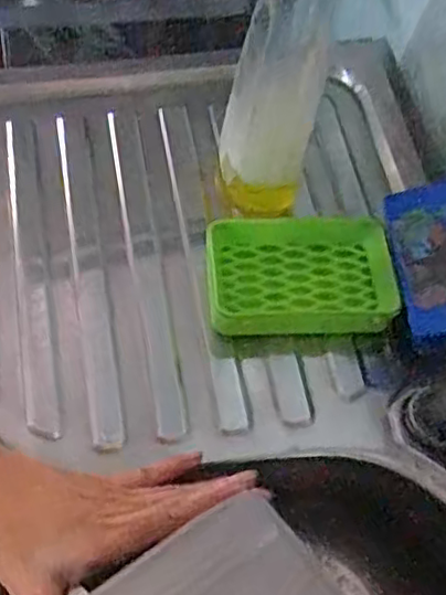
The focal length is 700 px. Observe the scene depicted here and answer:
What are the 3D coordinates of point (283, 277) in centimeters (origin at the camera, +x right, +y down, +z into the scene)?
(3.9, -1.1, 48.6)

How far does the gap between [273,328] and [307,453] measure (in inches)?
3.35

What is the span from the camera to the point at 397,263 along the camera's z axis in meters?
0.48

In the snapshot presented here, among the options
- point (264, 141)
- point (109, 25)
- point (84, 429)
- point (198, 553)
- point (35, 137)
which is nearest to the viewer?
point (198, 553)

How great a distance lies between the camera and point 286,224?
0.50 metres

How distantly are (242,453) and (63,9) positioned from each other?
0.61m

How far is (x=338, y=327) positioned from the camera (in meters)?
0.48

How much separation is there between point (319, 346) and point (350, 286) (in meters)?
0.04

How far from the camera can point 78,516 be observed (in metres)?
0.34

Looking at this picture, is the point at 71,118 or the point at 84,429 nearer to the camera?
the point at 84,429

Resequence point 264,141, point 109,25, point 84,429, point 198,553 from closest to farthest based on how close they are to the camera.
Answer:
1. point 198,553
2. point 84,429
3. point 264,141
4. point 109,25

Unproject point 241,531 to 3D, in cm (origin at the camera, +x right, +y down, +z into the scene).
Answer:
(0.9, 11.4, 33.1)

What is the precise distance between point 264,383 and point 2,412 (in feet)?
0.56

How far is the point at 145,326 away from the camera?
493 millimetres

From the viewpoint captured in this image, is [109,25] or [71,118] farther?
[109,25]

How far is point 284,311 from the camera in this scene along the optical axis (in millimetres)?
473

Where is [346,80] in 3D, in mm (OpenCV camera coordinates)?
(94, -167, 588)

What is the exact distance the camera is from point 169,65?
59.2 centimetres

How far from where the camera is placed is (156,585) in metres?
0.31

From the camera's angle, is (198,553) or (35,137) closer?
(198,553)

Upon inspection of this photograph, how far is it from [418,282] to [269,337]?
0.10 meters

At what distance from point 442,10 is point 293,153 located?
0.19 m

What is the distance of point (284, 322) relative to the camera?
1.554 ft
